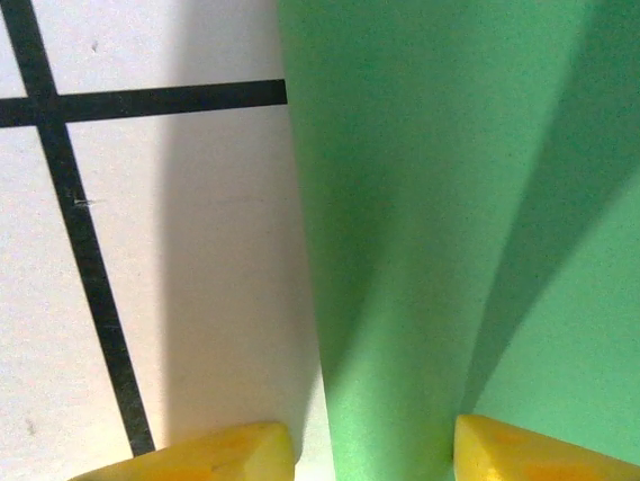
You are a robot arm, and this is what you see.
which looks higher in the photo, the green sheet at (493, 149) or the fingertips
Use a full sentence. In the photo, the green sheet at (493, 149) appears higher than the fingertips.
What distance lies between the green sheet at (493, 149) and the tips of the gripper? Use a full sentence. The distance separating the green sheet at (493, 149) from the fingertips is 63 millimetres.
